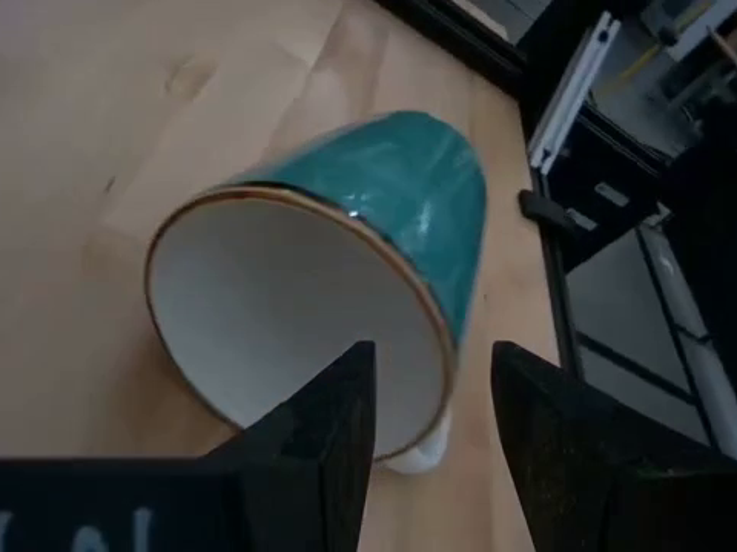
Aligning the claw with the teal mug in the gripper's frame takes 1.2 inches to the left and 0.7 inches up.
Measured in the wrist cam image, the handle near (427, 460)'s vertical distance from the end effector's aim line is 3.2 inches down.
